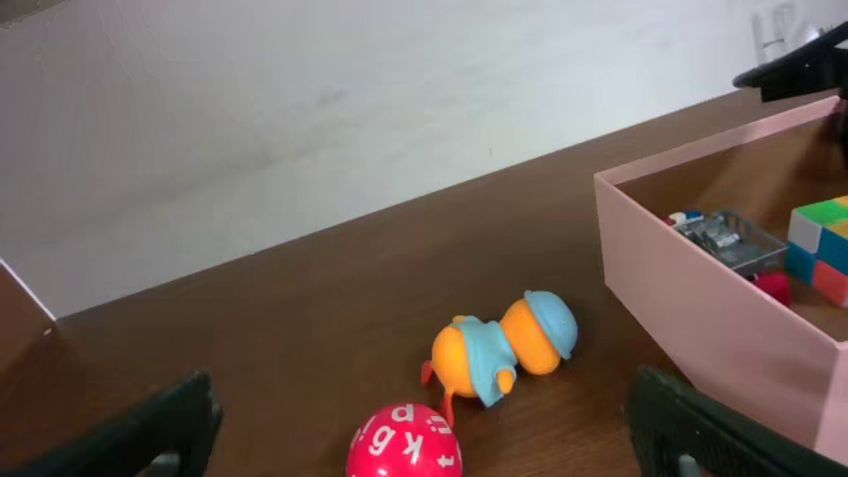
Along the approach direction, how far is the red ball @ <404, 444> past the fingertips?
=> 76mm.
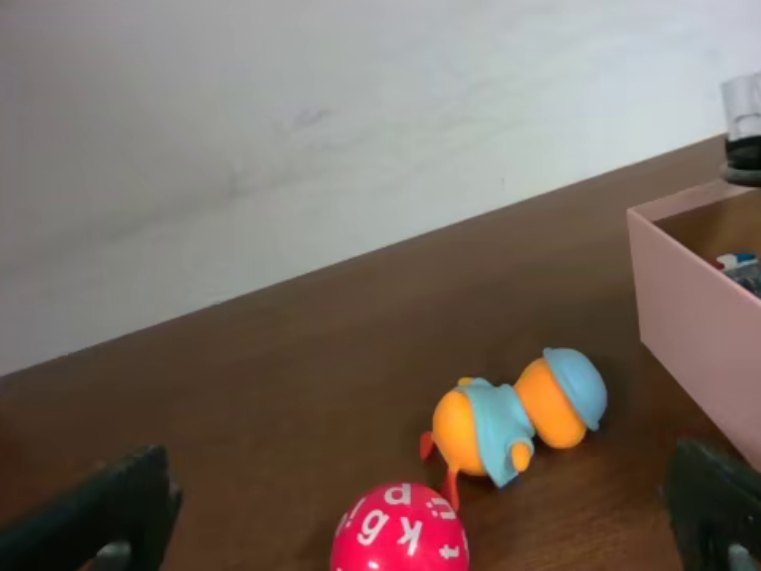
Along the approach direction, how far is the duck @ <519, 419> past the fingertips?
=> 156mm.
